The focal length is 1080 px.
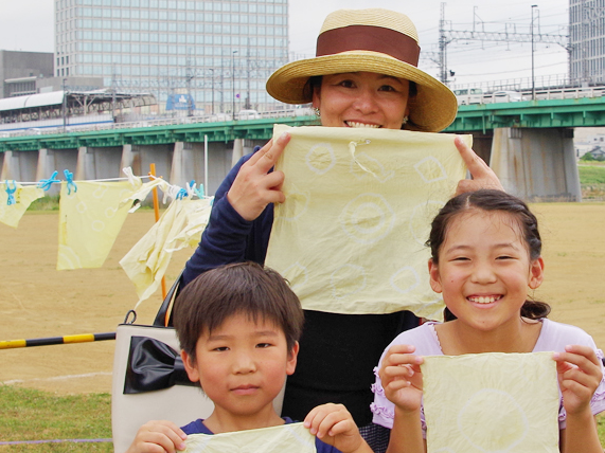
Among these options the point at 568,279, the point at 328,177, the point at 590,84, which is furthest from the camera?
the point at 590,84

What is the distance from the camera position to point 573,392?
95.2 inches

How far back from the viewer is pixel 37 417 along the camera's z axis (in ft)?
32.7

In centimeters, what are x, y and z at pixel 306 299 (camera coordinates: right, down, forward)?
(1, 19, 288)

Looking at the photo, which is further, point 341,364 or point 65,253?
point 65,253

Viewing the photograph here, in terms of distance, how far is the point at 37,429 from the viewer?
9.41m

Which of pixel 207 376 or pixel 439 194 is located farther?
pixel 439 194

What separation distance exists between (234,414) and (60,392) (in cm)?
943

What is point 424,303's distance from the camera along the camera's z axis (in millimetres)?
2884

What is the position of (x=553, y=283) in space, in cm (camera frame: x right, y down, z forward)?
(527, 119, 2240)

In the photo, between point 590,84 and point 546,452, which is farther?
point 590,84

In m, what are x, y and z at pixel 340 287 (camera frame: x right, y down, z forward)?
(0.10, 0.16, 2.88)

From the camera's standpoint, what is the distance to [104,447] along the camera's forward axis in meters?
8.59

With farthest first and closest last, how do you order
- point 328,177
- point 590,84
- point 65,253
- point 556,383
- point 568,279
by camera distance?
point 590,84 → point 568,279 → point 65,253 → point 328,177 → point 556,383

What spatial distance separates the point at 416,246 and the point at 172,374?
0.73m

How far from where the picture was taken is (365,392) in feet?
9.33

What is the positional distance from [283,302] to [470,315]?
435mm

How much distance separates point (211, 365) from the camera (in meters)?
2.42

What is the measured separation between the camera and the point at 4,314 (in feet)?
61.5

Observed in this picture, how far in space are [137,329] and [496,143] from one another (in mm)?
63164

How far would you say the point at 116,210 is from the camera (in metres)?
8.83

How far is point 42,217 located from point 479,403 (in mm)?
48365

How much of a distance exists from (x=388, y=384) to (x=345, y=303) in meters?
0.49
